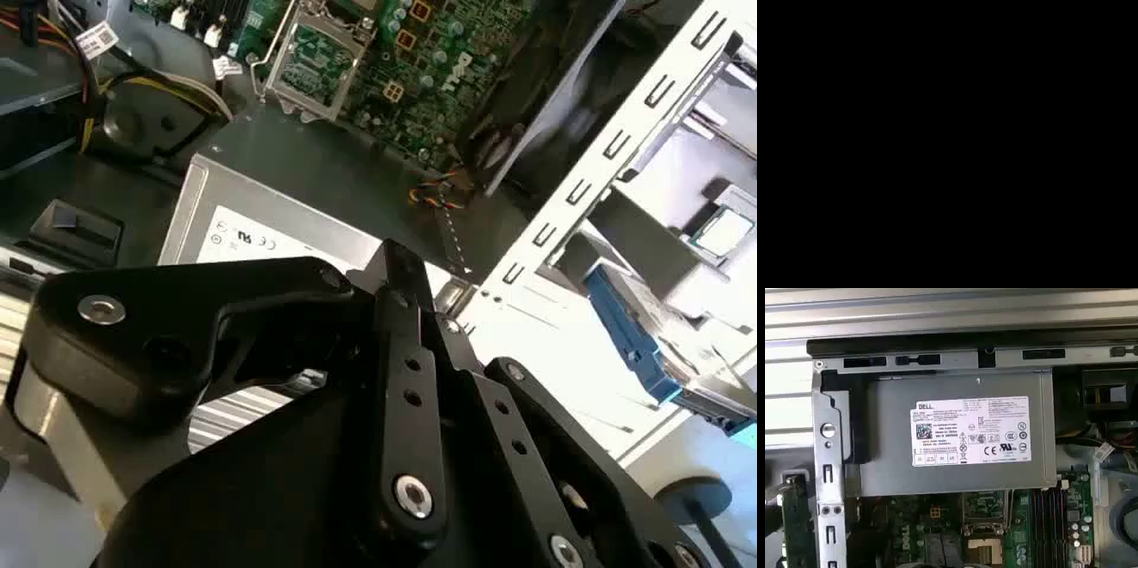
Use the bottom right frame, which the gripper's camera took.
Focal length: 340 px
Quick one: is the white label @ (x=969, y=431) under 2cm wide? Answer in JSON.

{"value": false}

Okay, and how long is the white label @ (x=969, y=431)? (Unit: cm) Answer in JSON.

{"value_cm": 7.7}

